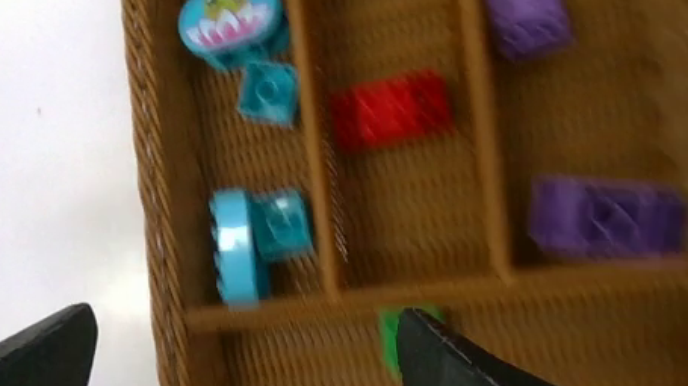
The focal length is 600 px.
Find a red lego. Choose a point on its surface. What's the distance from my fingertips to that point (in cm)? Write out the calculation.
Where the fingertips would meet: pixel (243, 322), depth: about 14.9 cm
Red lego: pixel (392, 111), depth: about 33.0 cm
Forward = object depth - fingertip depth = 33.0 - 14.9 = 18.1 cm
Right of the fingertips: about 7.6 cm
Down from the fingertips: about -9.5 cm
Distance = sqrt(forward^2 + right^2 + down^2) = sqrt(18.1^2 + 7.6^2 + (-9.5)^2) = 21.8 cm
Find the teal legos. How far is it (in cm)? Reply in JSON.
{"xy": [256, 236], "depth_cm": 35.1}
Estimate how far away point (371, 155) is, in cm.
35.4
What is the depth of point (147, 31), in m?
0.35
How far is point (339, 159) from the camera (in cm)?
34.7
